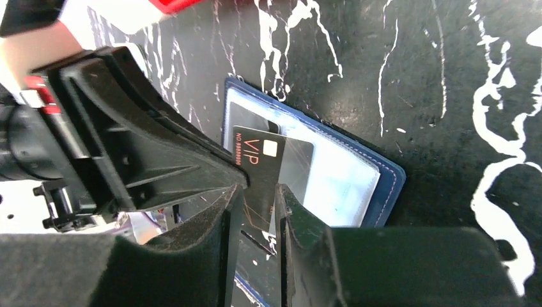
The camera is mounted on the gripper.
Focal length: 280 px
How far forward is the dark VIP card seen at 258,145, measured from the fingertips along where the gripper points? ~3.9 cm
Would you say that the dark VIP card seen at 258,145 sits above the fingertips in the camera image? yes
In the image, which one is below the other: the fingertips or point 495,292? point 495,292
